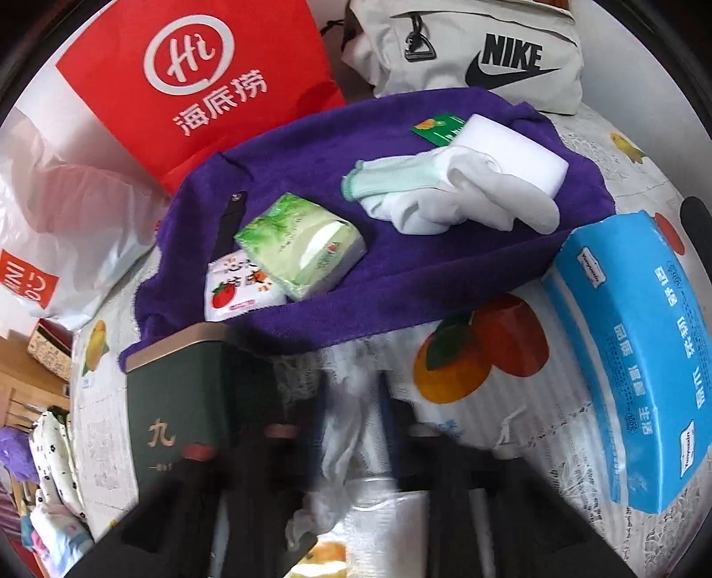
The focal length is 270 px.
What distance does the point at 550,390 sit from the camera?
11.8 centimetres

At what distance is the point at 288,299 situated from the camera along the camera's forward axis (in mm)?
175

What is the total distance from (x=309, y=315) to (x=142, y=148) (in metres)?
0.266

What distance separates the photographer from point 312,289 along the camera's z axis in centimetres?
14.9

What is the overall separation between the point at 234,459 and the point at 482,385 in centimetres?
12.3

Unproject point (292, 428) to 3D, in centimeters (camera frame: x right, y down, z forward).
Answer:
(-2.0, 4.0, 8.4)

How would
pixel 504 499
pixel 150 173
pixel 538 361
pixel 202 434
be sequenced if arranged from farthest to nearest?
pixel 150 173 > pixel 538 361 > pixel 202 434 > pixel 504 499

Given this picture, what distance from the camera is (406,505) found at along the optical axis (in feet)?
0.372

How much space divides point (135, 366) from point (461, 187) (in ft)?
0.652

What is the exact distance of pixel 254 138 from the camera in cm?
22.1

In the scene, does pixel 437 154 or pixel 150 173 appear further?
pixel 150 173

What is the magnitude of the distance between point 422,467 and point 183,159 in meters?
0.325

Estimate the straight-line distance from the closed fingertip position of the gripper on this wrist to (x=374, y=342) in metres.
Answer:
0.031

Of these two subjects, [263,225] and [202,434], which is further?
[263,225]

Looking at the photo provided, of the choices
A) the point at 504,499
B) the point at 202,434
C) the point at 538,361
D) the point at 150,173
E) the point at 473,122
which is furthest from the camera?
the point at 150,173

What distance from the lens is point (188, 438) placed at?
8.9cm

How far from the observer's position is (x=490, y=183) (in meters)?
0.100

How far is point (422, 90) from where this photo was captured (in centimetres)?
20.1

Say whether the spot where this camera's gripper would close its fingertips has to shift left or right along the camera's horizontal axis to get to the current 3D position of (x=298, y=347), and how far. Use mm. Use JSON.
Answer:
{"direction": "left", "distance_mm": 30}

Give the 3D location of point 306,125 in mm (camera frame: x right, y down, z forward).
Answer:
(-43, -177, 219)

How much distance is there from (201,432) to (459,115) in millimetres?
319

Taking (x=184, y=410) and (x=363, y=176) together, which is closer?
(x=184, y=410)

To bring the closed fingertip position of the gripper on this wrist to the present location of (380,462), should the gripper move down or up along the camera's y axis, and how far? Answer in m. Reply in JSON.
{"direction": "down", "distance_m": 0.046}

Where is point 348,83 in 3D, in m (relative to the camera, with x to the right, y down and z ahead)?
(-0.004, -0.289, 0.262)

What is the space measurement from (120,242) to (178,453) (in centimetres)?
25.3

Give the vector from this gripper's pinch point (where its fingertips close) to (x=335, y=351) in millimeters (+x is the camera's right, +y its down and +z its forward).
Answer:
(-9, -11, 26)

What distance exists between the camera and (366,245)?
0.176 m
